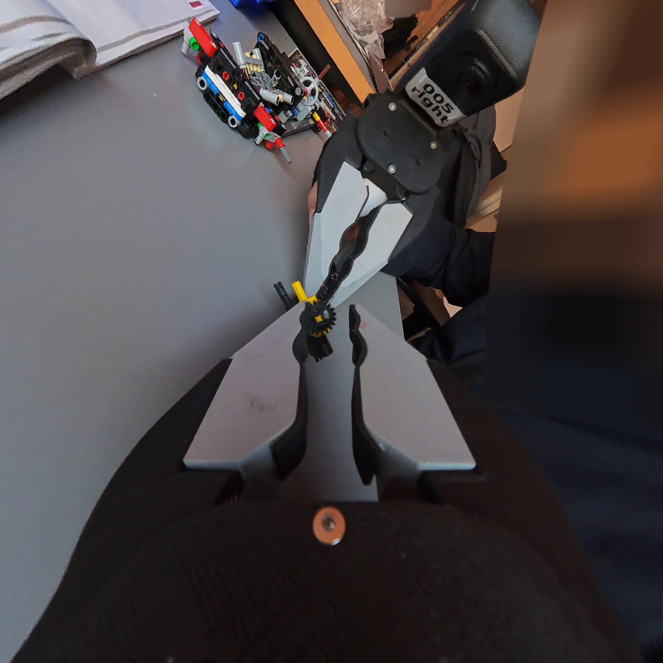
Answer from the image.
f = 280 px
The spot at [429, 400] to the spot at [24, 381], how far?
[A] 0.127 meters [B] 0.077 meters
[A]

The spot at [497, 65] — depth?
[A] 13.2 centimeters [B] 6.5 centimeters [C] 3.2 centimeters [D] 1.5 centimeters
[A]

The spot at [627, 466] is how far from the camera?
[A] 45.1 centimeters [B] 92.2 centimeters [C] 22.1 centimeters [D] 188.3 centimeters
[C]

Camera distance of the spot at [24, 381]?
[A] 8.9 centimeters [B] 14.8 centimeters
[A]

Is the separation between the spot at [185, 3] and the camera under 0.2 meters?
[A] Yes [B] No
[B]

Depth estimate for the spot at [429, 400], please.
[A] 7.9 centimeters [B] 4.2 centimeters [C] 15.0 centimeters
[A]

